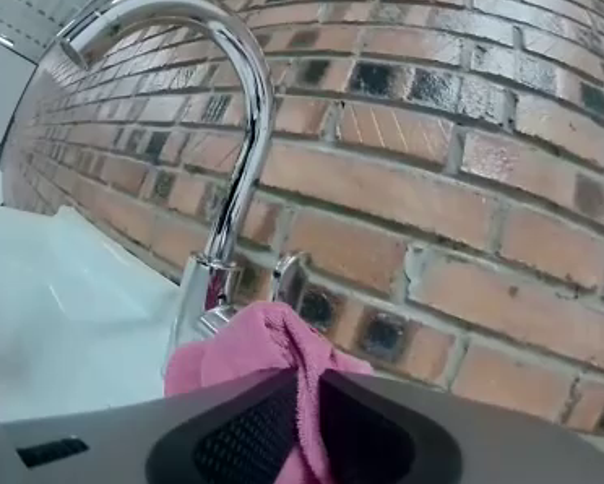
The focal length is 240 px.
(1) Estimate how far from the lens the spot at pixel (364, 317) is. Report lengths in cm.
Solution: Roughly 20.5 cm.
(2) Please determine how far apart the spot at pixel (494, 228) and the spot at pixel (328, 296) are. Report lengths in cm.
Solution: Roughly 15.9 cm.
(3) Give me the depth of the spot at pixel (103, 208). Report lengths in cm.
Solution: Roughly 37.6 cm.
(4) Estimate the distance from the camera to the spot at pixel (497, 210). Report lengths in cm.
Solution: Roughly 17.7 cm.
